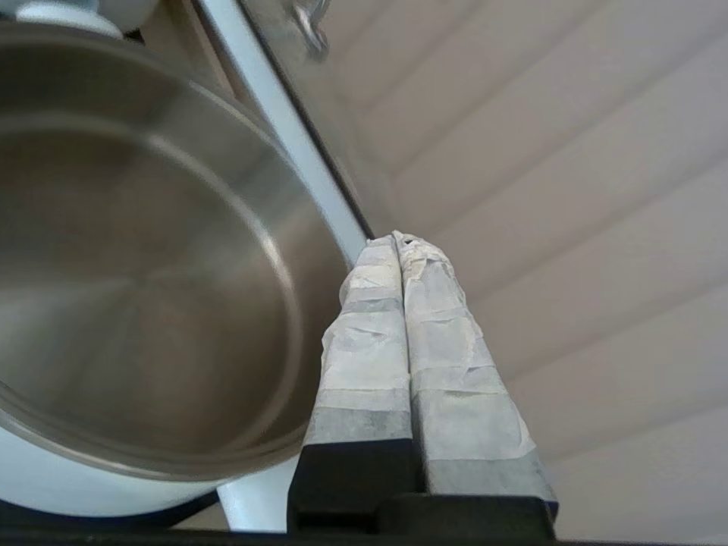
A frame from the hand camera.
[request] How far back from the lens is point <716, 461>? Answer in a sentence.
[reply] In camera coordinates, point <716, 461> has a depth of 33.5 centimetres.
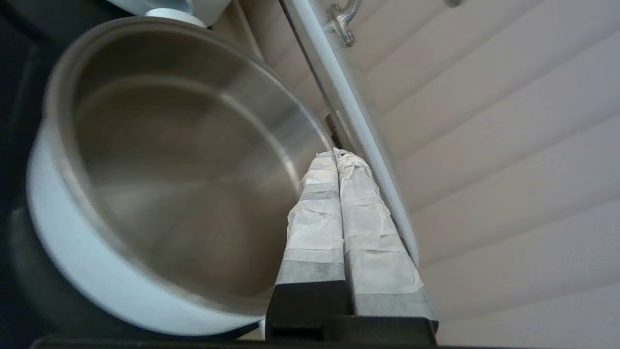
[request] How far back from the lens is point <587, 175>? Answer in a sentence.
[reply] In camera coordinates, point <587, 175> has a depth of 31.6 centimetres.
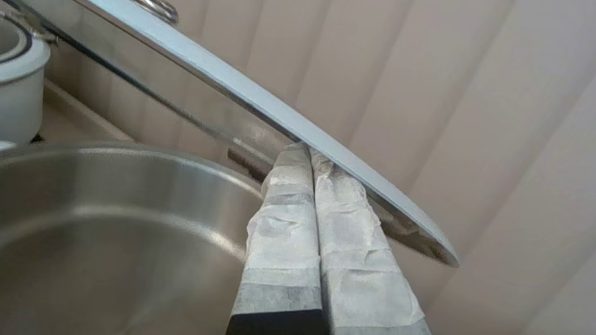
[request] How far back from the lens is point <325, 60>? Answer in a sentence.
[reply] In camera coordinates, point <325, 60> has a depth of 40.6 centimetres.
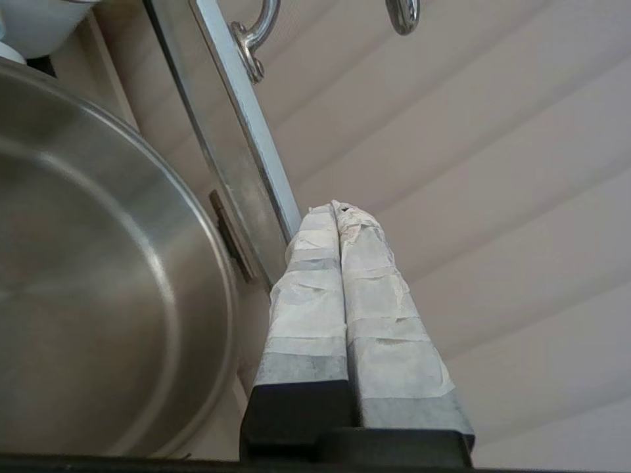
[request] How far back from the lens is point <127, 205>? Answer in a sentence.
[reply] In camera coordinates, point <127, 205> has a depth of 42.3 centimetres.
